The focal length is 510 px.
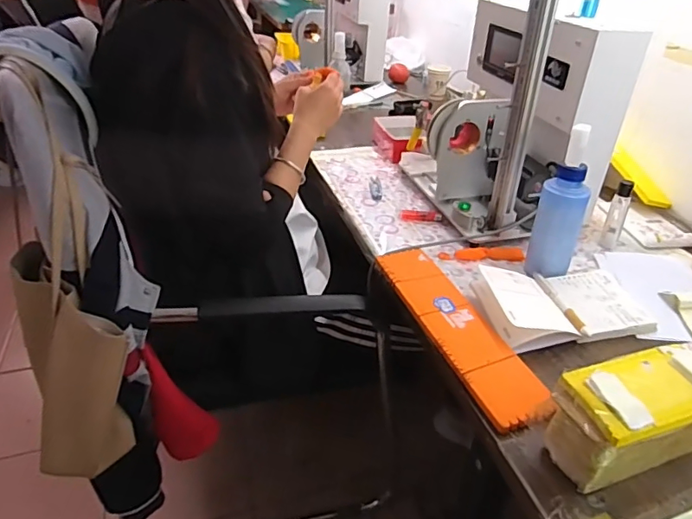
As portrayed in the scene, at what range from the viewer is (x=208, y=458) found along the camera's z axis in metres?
1.18

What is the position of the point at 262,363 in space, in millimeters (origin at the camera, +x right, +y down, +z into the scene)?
(-133, 169, 831)

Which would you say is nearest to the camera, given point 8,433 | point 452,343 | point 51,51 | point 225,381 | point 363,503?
point 452,343

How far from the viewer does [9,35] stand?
0.70 meters

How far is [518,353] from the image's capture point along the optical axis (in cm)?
61.7

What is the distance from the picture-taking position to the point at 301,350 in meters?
0.83

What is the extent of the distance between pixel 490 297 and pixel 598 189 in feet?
1.04

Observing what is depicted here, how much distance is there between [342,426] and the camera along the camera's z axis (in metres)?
1.19

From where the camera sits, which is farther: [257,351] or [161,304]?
[257,351]

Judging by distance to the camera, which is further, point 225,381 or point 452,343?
point 225,381

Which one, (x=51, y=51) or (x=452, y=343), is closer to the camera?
(x=452, y=343)

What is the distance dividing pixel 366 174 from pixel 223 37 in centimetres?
46.9

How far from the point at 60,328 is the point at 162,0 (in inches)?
17.18

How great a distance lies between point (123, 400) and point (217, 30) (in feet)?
1.64

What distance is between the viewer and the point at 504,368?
581 mm

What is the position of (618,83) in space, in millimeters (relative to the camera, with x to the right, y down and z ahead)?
(402, -259, 716)

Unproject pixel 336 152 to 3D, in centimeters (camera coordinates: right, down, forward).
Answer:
(-2.1, -24.4, 116.2)

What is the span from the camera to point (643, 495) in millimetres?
455

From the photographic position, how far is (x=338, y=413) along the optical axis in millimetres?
1209

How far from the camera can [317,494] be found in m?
1.14

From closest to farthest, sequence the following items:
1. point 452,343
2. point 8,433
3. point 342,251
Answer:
point 452,343 < point 342,251 < point 8,433

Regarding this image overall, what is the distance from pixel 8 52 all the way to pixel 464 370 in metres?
0.67

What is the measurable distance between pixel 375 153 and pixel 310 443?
0.69m
